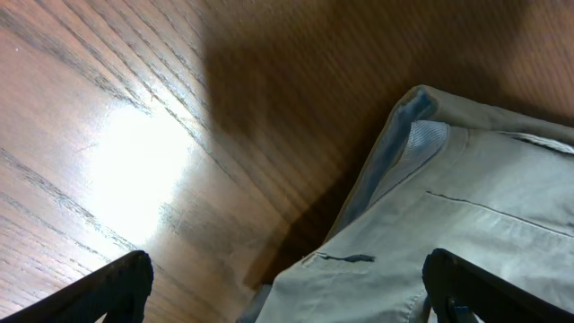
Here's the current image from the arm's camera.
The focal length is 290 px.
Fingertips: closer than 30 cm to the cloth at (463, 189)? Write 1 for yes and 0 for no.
1
